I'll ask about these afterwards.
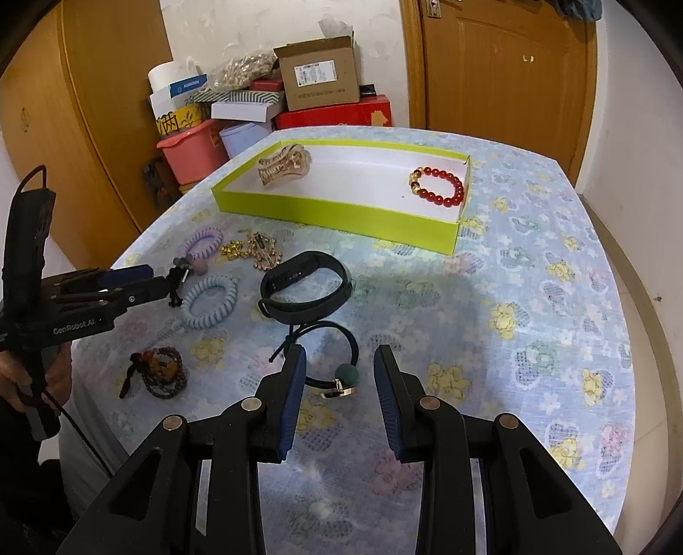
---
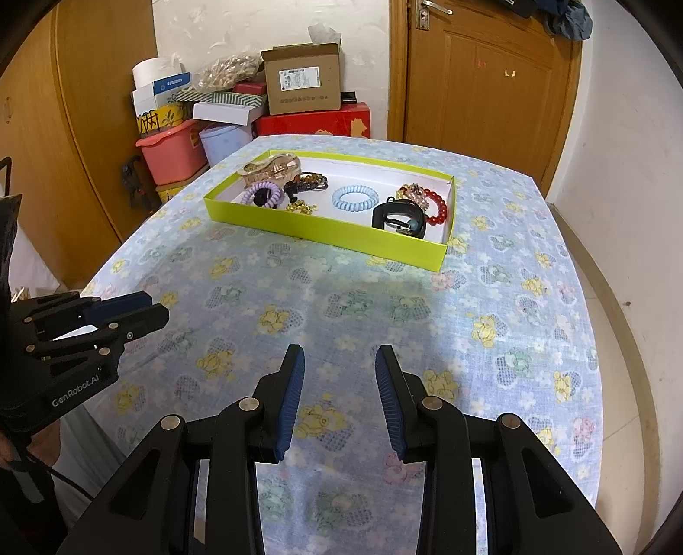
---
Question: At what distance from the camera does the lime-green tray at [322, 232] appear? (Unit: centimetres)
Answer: About 25.0 centimeters.

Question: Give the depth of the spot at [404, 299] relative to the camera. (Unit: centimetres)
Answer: About 21.3 centimeters.

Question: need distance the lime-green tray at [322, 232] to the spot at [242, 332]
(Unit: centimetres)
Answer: About 11.8 centimeters.

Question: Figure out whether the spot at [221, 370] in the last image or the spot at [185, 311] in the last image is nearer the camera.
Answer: The spot at [221, 370] in the last image.

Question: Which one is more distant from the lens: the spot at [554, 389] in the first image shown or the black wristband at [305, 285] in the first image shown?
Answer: The black wristband at [305, 285] in the first image shown.

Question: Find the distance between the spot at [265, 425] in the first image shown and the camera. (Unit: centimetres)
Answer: About 6.8 centimeters.

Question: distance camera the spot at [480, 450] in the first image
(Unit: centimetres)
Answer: About 6.1 centimeters.

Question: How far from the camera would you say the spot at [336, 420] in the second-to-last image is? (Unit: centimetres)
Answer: About 13.2 centimeters.

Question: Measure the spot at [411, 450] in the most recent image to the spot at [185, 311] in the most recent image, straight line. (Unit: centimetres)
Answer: About 21.8 centimeters.

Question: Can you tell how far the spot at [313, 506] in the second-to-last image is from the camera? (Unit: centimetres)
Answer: About 9.8 centimeters.

